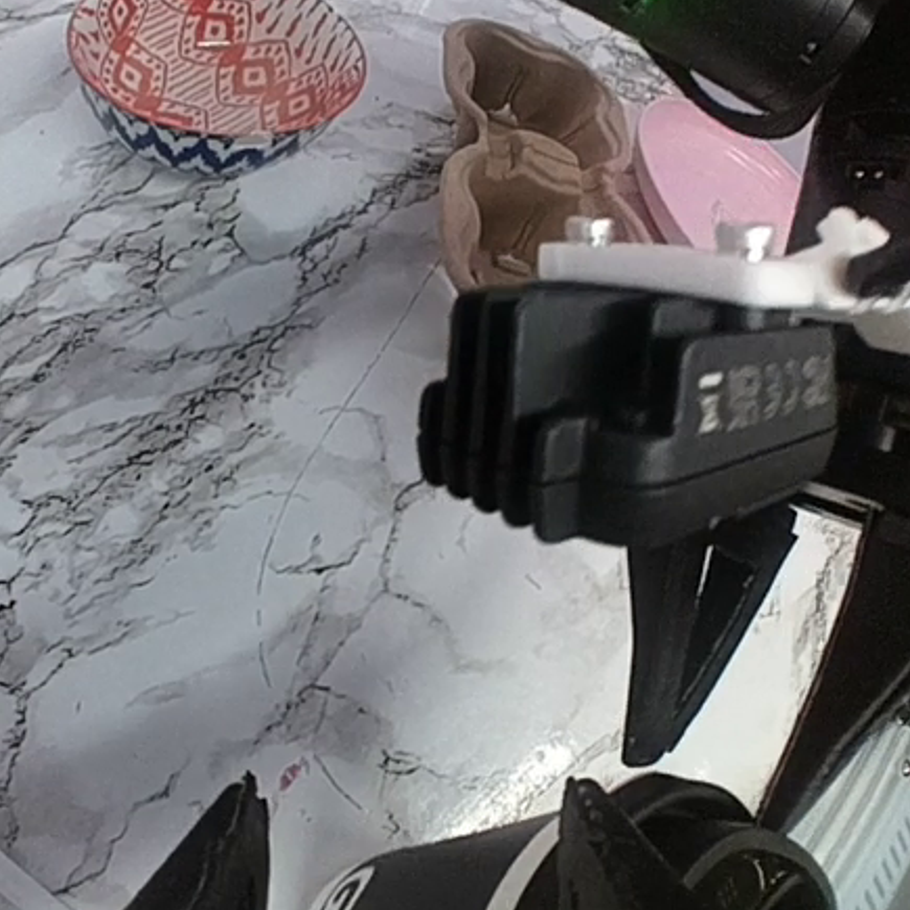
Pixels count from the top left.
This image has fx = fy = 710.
Prompt: Horizontally, is the patterned bowl at (214, 67) on the left of the gripper?
(A) No (B) Yes
Response: (B)

Prompt: Is the patterned bowl at (214, 67) to the right of the brown cup carrier at (540, 162) or to the left of it, in the image?
(A) right (B) left
Response: (B)

Prompt: robot gripper, reach the brown cup carrier at (540, 162): which vertical image direction?
(A) up (B) down
Response: (A)

